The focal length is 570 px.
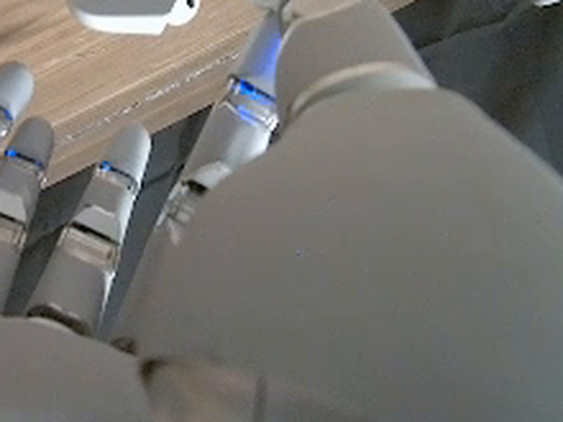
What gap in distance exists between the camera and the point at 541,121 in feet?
3.13

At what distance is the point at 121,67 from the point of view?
30.8 cm

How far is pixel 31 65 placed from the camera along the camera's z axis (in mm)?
219

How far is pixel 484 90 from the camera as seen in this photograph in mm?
925

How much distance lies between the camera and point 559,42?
3.200ft

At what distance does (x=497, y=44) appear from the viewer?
93.8 centimetres

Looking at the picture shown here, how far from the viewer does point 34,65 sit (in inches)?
8.68
